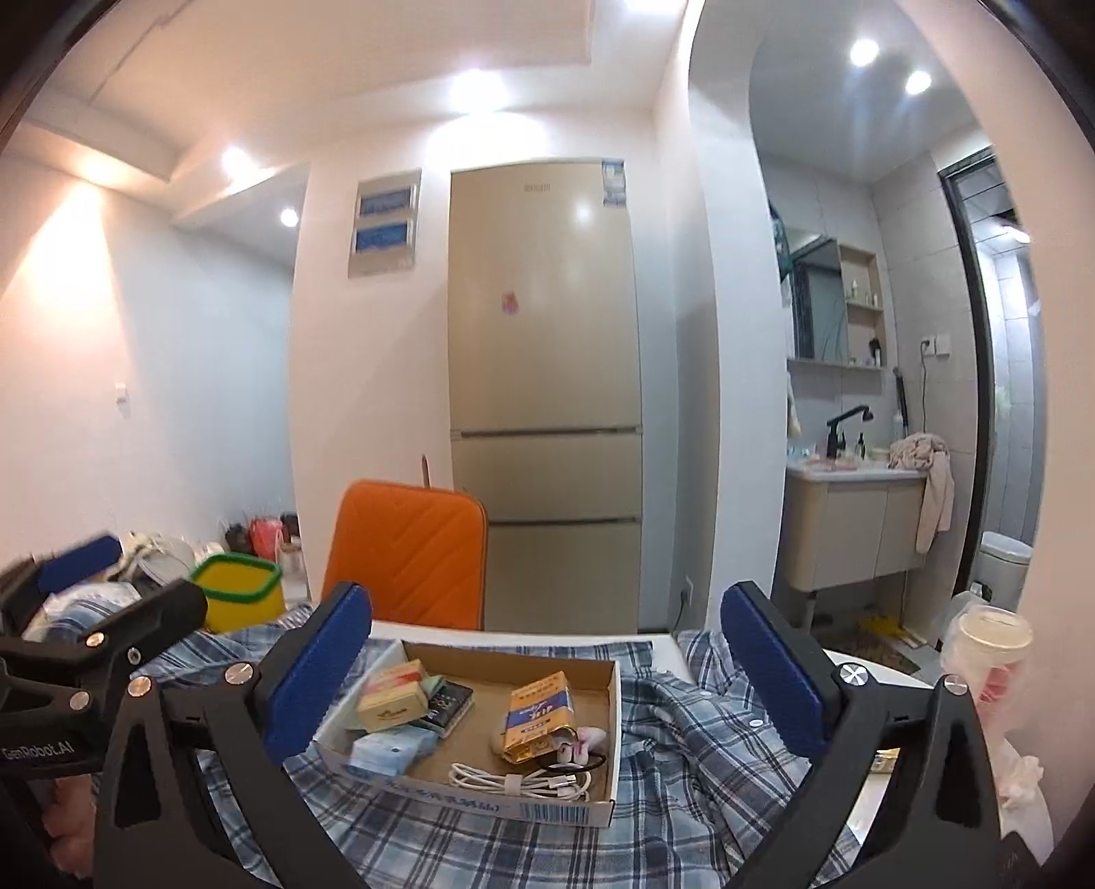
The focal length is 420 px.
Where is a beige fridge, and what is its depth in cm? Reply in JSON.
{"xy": [545, 399], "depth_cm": 109.3}
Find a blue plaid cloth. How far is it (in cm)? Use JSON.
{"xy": [709, 776], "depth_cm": 23.3}
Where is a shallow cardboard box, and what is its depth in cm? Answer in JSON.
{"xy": [492, 674], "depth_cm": 40.4}
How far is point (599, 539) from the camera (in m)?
1.131
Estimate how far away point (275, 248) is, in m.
2.466
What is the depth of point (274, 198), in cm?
177.2
